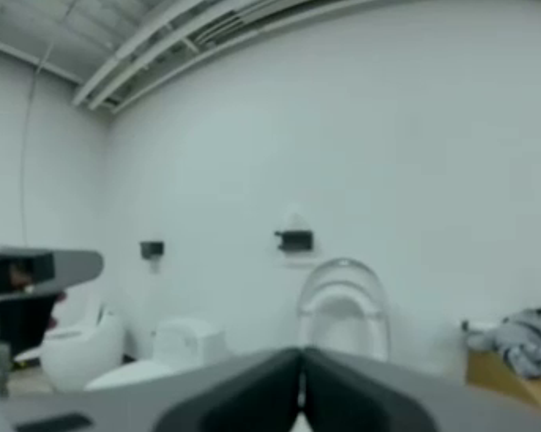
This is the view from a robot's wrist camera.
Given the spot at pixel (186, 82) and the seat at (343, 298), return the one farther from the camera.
The spot at pixel (186, 82)
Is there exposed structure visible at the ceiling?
Yes, beams and pipes are visible at the ceiling.
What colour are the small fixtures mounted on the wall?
Black or dark grey.
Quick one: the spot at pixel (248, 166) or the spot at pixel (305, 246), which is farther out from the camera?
The spot at pixel (248, 166)
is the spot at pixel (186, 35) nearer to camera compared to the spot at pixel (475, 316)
No
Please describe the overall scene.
The photo shows a room with plain pale walls and an exposed ceiling, with several white toilets standing along the walls. Two small dark fixtures are mounted on the wall, and grey fabric rests on a brown box-like object at the right. Dark parts of a gripper occupy the bottom of the view.
